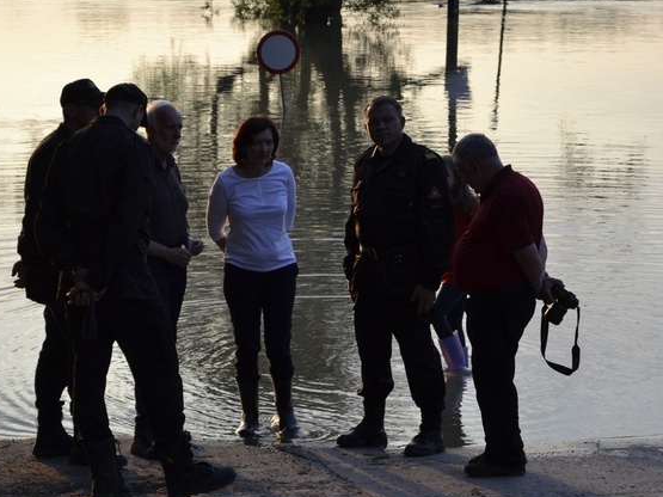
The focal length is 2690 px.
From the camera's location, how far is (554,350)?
18.3m

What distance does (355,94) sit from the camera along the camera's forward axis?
160 ft

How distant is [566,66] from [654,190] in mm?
27943

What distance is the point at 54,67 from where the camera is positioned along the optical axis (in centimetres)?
5453

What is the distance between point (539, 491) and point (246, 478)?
4.31 feet

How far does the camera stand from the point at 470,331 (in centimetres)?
1235

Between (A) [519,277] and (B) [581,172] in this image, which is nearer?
(A) [519,277]

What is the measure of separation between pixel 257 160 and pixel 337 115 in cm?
2896

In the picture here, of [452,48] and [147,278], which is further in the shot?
[452,48]

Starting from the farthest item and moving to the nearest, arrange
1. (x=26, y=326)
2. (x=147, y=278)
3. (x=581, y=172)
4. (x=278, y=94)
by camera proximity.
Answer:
(x=278, y=94) > (x=581, y=172) > (x=26, y=326) > (x=147, y=278)

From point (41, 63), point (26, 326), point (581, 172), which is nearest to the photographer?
point (26, 326)

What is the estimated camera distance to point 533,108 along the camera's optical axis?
144 feet

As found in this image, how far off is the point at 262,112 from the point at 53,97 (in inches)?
206

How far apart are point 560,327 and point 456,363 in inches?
87.8

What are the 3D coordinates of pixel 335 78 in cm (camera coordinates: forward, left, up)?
(5479, -7, 347)

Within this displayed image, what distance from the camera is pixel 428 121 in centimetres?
4031

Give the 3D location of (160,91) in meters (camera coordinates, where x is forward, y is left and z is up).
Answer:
(48.35, 3.07, 2.83)

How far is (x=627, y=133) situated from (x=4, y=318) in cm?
2000

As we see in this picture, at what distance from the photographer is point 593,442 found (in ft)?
46.0

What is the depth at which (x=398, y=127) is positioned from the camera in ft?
42.1

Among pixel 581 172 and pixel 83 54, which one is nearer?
pixel 581 172

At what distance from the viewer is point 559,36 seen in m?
71.1

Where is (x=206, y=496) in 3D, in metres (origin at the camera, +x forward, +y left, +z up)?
(11.31, 0.53, -1.04)
